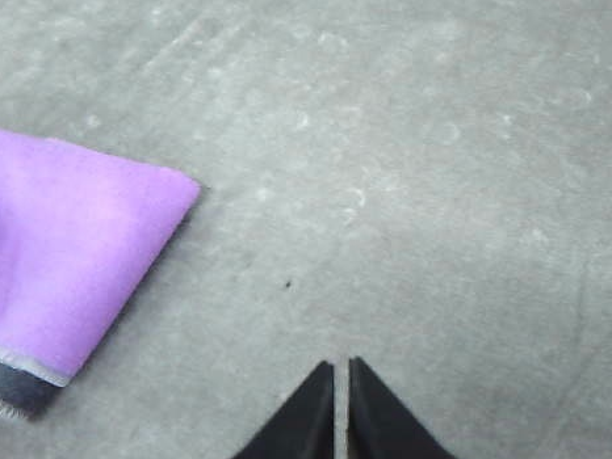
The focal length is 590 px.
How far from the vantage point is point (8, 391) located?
0.866ft

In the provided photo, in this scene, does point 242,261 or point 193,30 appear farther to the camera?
point 193,30

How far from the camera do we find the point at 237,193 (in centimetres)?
31.9

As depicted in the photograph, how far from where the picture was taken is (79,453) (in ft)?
0.861

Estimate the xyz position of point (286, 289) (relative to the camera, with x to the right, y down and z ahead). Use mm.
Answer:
(-9, 28, 283)

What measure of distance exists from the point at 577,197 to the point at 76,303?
0.788ft

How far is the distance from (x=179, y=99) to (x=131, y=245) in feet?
0.375

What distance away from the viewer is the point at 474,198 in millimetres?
289

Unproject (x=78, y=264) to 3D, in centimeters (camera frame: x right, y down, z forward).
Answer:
(-10.8, 1.7, 29.1)

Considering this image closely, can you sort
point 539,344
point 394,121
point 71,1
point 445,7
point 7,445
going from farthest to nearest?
1. point 71,1
2. point 445,7
3. point 394,121
4. point 7,445
5. point 539,344

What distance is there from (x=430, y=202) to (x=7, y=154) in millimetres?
222

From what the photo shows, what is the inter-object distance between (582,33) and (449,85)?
0.082 metres

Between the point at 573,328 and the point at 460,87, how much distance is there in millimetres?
149

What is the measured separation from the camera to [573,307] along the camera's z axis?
0.252 m

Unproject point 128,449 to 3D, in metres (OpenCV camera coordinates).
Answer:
(-0.076, 0.094, 0.259)

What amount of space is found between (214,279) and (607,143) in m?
0.207

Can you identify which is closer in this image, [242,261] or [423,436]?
[423,436]

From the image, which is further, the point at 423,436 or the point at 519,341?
the point at 519,341

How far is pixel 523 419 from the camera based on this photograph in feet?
0.762

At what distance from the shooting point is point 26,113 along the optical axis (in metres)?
0.384

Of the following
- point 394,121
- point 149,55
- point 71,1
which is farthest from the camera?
point 71,1

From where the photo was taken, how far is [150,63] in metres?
0.387

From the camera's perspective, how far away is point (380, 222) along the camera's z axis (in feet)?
0.959
